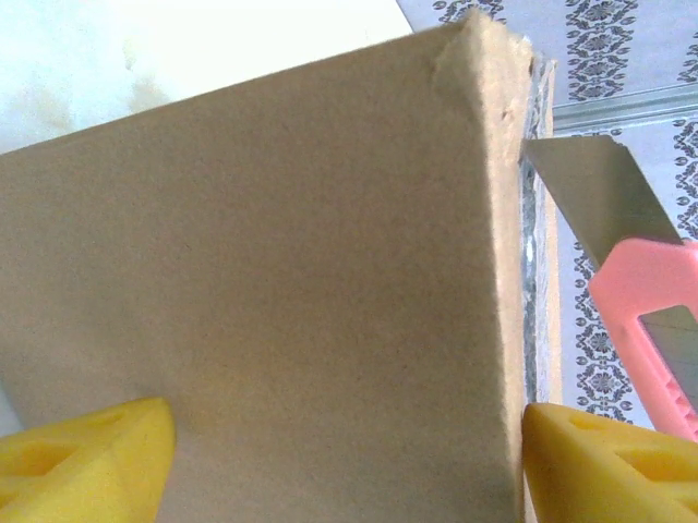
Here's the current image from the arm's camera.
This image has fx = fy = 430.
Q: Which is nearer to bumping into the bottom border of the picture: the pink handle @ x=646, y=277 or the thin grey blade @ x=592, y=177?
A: The pink handle
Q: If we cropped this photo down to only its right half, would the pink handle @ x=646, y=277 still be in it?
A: Yes
